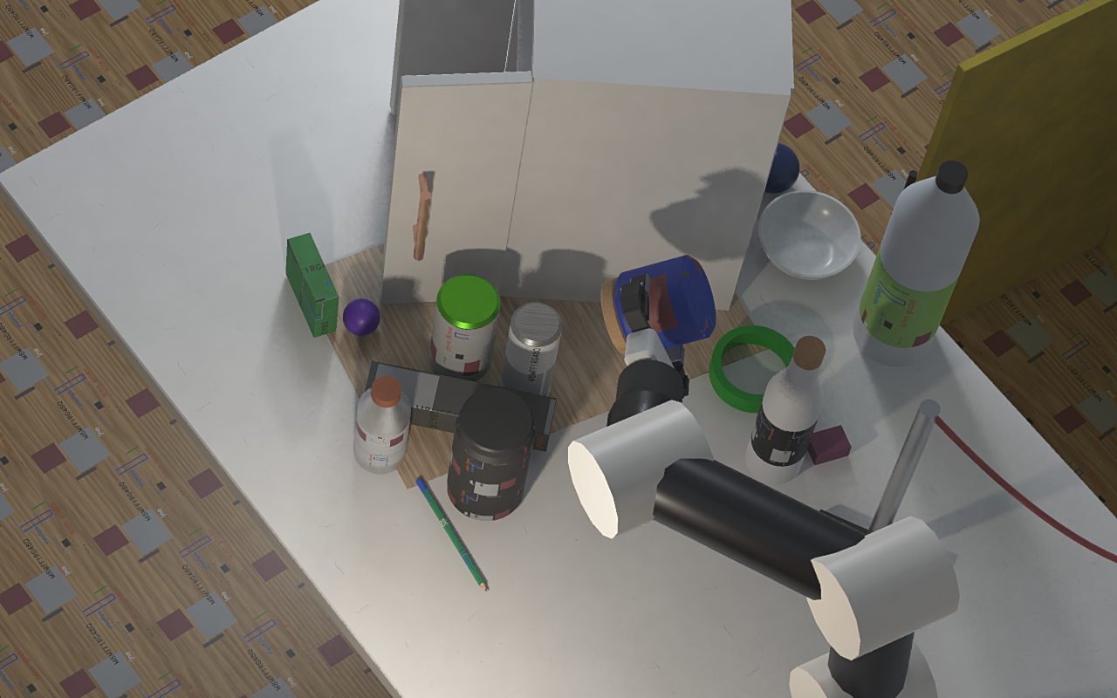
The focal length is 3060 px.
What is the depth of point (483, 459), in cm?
304.2
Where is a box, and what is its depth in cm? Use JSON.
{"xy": [311, 284], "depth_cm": 319.6}
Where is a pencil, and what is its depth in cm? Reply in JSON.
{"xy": [451, 533], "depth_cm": 313.7}
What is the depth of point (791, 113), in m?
4.59
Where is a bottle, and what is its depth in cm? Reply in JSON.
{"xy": [382, 427], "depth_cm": 308.9}
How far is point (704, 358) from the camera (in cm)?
328.2
